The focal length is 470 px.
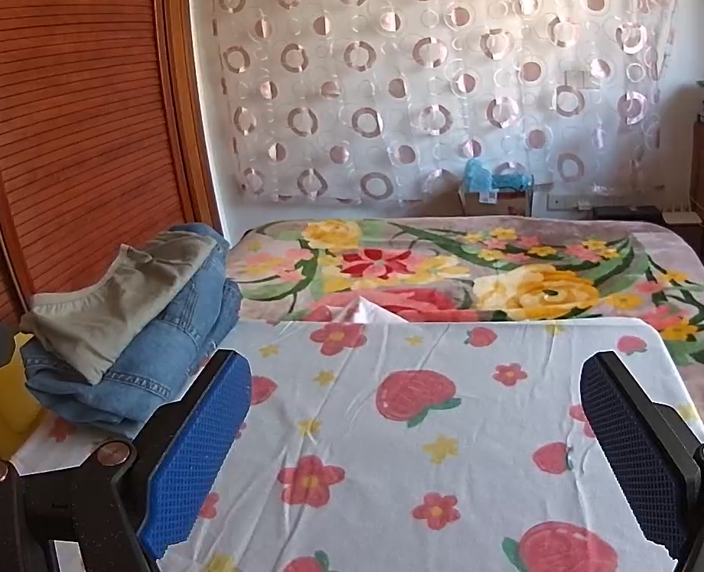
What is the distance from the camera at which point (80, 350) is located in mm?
445

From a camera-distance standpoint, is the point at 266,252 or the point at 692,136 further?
the point at 692,136

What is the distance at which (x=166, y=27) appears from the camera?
4.094 ft

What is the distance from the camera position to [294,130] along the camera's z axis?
229.1cm

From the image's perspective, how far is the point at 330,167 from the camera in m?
2.318

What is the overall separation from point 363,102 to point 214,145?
84.0 centimetres

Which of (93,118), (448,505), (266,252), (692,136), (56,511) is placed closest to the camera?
(56,511)

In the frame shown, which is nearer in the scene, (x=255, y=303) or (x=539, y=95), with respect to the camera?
(x=255, y=303)

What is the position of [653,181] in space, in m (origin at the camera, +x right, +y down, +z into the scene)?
(1.328, -0.454, 1.892)

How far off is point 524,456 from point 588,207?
1931 mm

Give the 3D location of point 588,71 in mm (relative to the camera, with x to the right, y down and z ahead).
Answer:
(985, -902, 1792)

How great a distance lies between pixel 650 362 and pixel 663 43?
75.67 inches

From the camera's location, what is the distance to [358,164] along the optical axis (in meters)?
2.270

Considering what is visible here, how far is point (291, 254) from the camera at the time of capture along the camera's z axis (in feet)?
4.556

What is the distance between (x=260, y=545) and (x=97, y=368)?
0.818 feet

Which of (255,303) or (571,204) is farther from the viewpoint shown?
(571,204)

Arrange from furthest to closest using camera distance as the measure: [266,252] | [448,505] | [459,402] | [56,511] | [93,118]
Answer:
[266,252] > [93,118] > [459,402] > [448,505] > [56,511]

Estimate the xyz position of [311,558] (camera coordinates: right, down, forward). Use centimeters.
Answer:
(-3.2, 18.6, 30.4)

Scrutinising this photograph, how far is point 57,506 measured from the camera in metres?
0.074

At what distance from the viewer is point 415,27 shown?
1928mm

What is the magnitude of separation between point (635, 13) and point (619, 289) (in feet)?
4.539

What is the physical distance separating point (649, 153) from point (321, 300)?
65.16 inches

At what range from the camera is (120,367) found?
0.473 meters
